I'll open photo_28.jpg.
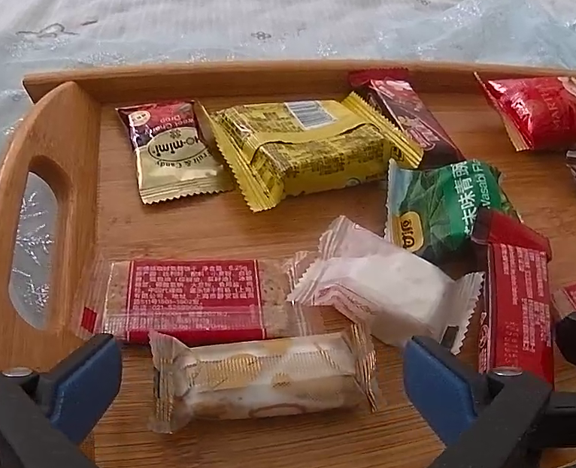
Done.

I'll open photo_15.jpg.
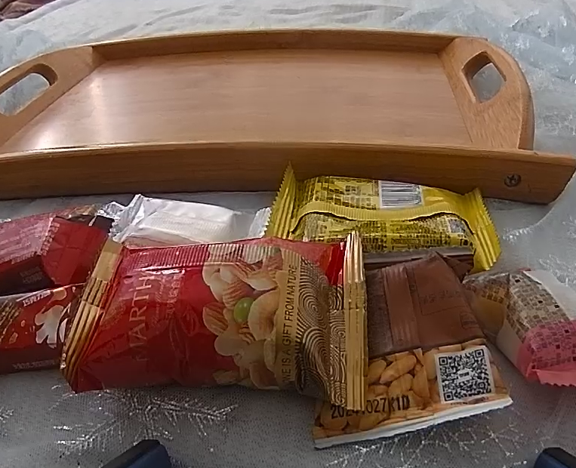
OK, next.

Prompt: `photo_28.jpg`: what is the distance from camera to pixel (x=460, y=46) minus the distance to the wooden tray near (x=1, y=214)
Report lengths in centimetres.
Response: 20.5

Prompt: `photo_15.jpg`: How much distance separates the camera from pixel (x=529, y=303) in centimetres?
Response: 15.9

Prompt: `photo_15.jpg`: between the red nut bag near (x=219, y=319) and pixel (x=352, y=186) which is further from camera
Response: pixel (x=352, y=186)

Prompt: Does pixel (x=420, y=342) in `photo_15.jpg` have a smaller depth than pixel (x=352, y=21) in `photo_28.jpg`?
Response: yes

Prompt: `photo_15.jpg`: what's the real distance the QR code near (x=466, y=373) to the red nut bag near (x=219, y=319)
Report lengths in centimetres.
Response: 6.9

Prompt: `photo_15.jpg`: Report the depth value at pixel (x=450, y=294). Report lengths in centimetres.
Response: 16.4

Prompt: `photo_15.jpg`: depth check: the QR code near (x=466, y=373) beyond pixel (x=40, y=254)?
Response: no

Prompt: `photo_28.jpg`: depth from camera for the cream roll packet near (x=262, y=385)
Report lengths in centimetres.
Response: 16.4

